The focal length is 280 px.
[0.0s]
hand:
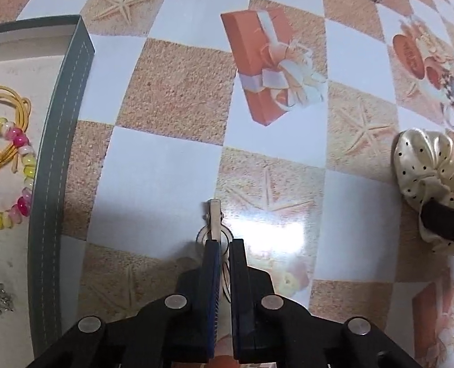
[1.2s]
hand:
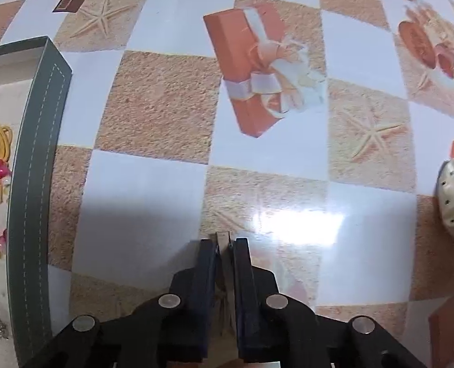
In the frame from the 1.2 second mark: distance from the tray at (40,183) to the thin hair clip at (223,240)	3.9 inches
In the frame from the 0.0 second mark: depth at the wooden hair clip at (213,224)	5.7 inches
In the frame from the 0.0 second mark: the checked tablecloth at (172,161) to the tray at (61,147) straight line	2.5 inches
